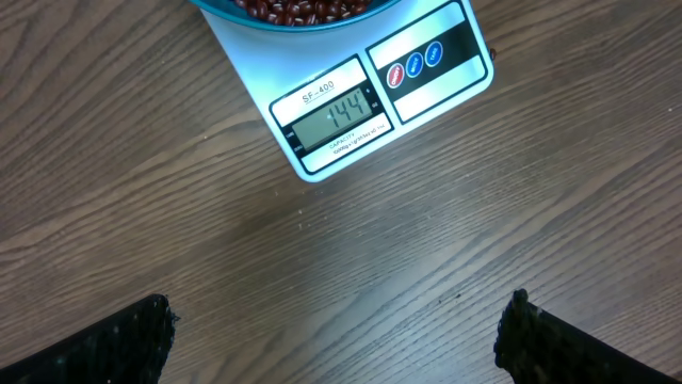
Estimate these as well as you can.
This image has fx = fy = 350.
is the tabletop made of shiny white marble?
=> no, the tabletop is brown with a wood grain.
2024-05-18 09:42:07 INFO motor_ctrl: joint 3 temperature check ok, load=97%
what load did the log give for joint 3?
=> 97%
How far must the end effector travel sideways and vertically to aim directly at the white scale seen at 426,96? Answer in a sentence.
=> You'd go 5.7 centimetres right and 2.8 centimetres up.
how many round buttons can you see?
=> three
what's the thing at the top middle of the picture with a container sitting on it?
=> it's a digital kitchen scale.
